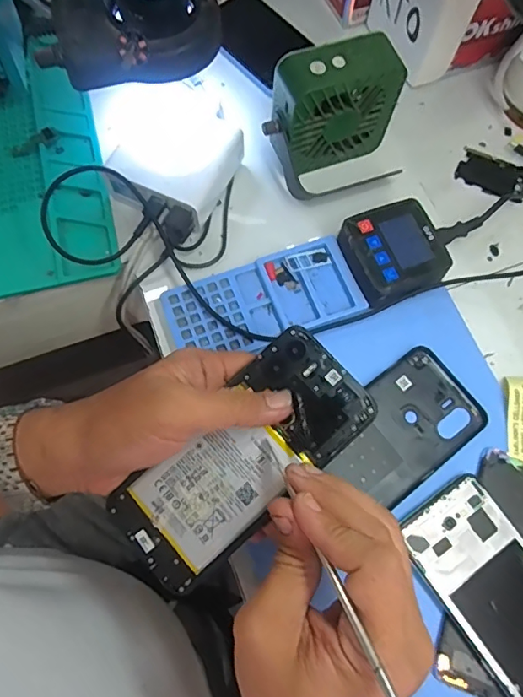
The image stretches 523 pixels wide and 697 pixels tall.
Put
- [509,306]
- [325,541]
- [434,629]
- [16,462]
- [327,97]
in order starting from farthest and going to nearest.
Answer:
[509,306], [327,97], [434,629], [16,462], [325,541]

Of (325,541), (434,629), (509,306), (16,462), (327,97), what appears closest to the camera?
(325,541)

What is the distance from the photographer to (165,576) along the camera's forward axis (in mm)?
287

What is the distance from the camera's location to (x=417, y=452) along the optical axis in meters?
0.358

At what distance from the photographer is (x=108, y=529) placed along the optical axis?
0.492 m

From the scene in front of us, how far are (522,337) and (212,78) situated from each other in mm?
363

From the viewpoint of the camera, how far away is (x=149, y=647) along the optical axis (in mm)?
366

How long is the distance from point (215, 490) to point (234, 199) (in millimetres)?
256

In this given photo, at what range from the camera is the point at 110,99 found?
463mm

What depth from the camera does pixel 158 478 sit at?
0.293 meters

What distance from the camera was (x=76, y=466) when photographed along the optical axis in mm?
270

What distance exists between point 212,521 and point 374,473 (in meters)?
0.126

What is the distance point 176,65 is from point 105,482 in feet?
0.948

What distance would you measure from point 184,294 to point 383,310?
6.15 inches

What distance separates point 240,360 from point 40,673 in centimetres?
19.8

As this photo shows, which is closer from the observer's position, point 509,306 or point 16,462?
point 16,462

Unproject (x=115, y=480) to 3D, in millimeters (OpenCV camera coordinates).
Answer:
(-86, 77, 291)

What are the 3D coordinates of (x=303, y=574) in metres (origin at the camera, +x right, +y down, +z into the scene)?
(0.020, 0.108, 0.237)

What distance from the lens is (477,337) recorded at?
0.402 m

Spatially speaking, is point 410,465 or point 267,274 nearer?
point 410,465

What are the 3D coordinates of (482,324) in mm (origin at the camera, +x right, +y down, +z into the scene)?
(181, -20, 407)

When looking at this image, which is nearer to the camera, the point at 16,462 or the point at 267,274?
the point at 16,462

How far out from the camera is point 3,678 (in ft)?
0.786
